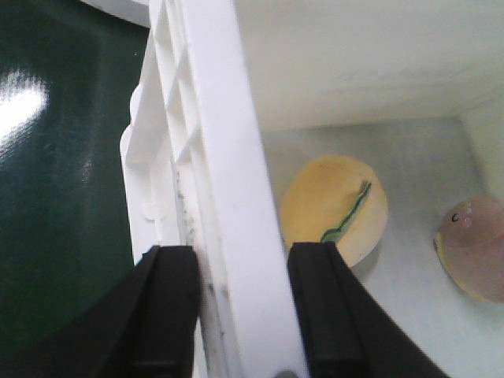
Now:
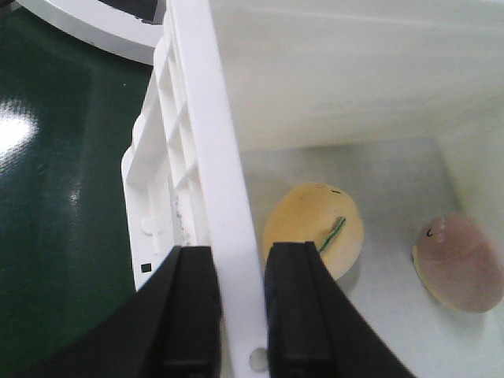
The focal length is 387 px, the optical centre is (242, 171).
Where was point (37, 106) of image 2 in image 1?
[41, 80]
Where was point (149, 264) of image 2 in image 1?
hidden
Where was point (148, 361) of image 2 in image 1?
on the gripper
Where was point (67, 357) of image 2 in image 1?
on the gripper
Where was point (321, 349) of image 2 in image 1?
on the gripper
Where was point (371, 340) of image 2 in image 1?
on the gripper
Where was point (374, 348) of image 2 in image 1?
on the gripper
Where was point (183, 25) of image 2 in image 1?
out of view
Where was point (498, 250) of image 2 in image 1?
out of view
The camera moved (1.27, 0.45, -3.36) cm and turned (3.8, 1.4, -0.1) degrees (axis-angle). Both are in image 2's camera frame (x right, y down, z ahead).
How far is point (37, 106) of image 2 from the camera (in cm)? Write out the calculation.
Match in image 1: (41, 80)
Lens distortion: small
Without the rotation = (41, 80) rotated by (-3.8, -1.4, 0.1) degrees = (32, 105)
Parallax in x = 32 - 37 = -5 px, too small to triangulate
Estimated depth ≈ 37.9 cm
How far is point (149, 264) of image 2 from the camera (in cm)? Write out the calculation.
Match in image 1: hidden, so can't triangulate
Estimated depth ≈ 33.6 cm
